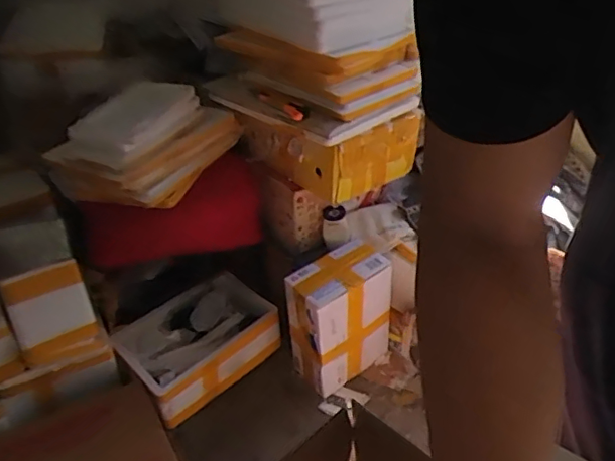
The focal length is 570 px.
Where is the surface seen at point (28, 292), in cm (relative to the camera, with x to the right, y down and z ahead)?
(-52.8, 11.7, 107.3)

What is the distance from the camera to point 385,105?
3.570 feet

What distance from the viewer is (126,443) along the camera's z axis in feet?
3.403

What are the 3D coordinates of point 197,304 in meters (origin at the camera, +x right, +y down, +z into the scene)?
(-0.266, 0.178, 1.364)

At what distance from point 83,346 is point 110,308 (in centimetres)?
12.1

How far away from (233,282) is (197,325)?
0.477 ft

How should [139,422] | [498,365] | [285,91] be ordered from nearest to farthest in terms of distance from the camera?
[498,365] → [139,422] → [285,91]

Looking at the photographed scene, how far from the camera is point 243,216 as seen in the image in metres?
1.277

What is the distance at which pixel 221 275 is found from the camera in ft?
4.673

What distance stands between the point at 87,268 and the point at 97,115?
0.336 metres

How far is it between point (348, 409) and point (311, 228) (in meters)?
0.649

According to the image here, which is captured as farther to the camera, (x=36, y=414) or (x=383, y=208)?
(x=383, y=208)

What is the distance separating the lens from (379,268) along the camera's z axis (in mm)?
1159

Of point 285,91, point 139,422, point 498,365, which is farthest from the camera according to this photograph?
point 285,91

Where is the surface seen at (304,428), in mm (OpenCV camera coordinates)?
(-6, 439, 1255)

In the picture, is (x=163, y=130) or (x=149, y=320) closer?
(x=163, y=130)

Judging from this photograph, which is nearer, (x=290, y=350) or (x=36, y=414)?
(x=36, y=414)

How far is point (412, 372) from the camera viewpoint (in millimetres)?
1294

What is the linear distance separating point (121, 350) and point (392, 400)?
60.5cm

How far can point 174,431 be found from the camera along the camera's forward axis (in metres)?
1.180

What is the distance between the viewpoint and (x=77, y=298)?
1.135 meters

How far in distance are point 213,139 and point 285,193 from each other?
0.639 ft

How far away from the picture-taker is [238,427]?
4.020 ft
